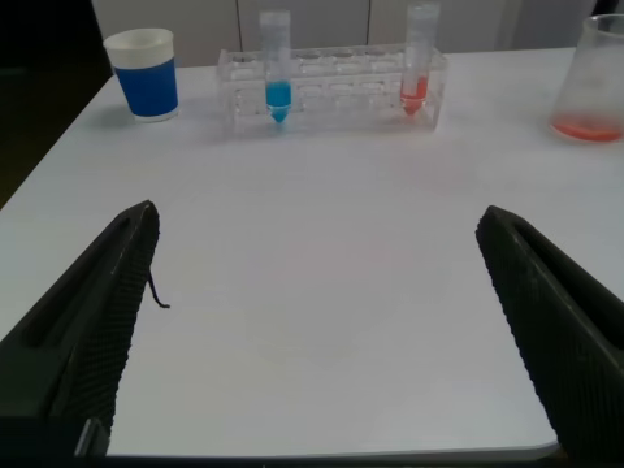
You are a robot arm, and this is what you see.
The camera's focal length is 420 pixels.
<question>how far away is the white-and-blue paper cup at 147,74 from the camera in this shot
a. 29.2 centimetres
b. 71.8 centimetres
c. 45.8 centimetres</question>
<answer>c</answer>
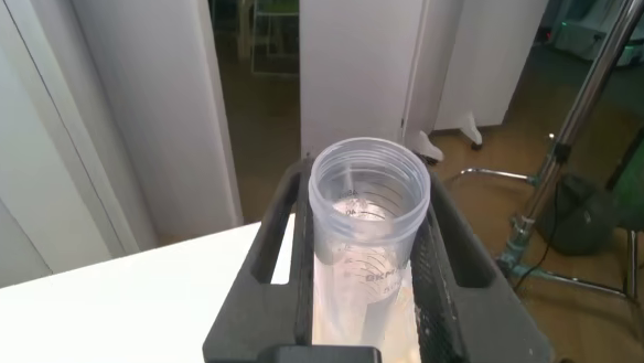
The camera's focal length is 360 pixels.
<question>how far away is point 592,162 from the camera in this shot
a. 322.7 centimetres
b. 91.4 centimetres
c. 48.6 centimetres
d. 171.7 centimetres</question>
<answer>d</answer>
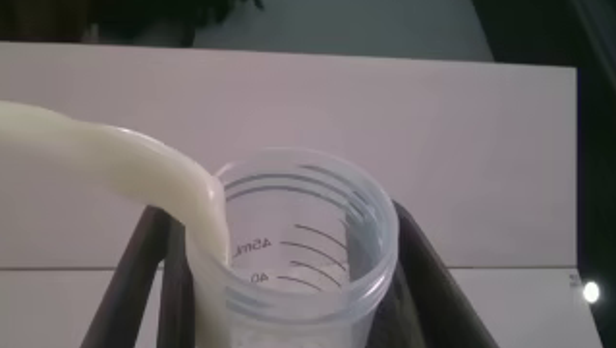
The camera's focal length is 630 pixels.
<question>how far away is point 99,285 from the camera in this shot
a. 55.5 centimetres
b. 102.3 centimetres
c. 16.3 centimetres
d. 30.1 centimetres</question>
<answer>b</answer>
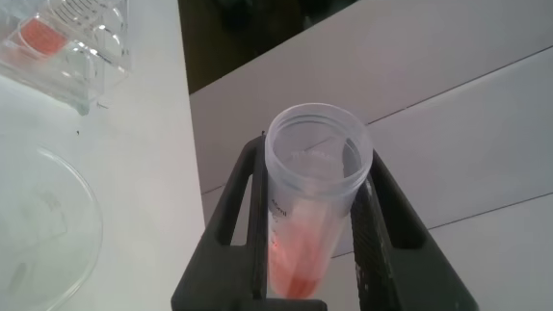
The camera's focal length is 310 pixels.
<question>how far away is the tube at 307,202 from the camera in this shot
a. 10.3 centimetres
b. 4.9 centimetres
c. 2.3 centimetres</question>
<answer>a</answer>
